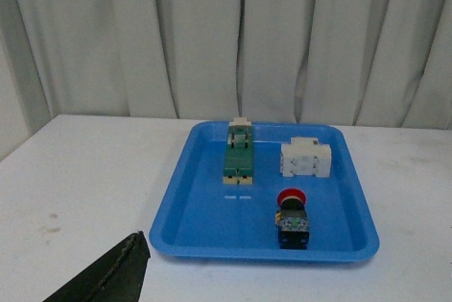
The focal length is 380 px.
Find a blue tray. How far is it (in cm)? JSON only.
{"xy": [210, 219], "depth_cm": 50.2}
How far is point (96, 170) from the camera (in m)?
0.597
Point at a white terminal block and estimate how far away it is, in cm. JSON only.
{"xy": [306, 157], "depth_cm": 57.6}
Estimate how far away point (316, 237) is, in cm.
47.8
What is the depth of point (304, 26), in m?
0.638
